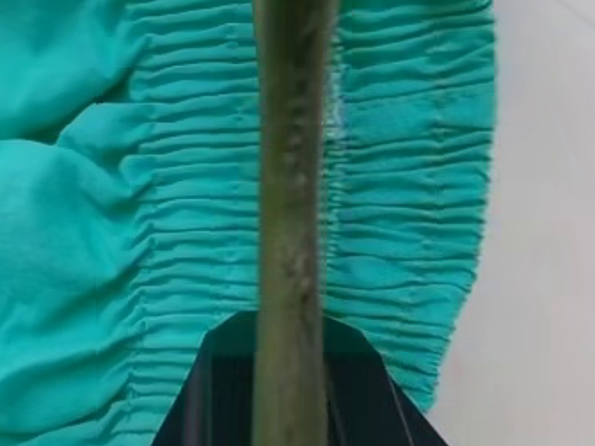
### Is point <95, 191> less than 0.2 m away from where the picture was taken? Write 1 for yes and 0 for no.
1

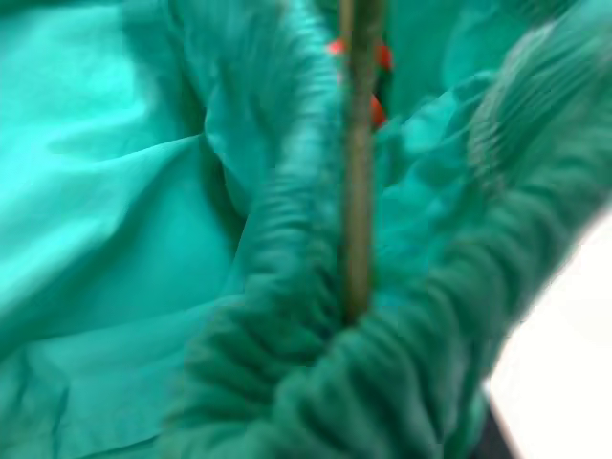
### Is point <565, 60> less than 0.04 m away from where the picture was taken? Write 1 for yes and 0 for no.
0

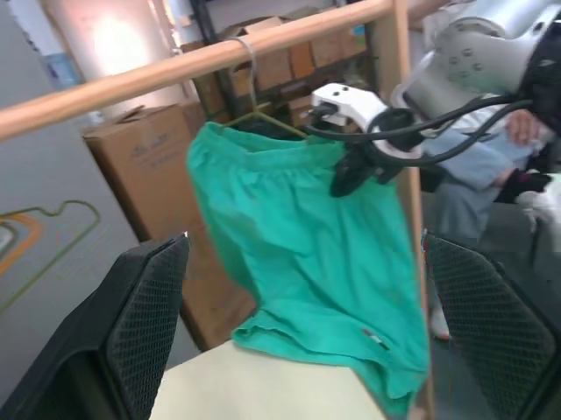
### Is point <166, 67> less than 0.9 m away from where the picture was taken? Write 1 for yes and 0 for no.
1

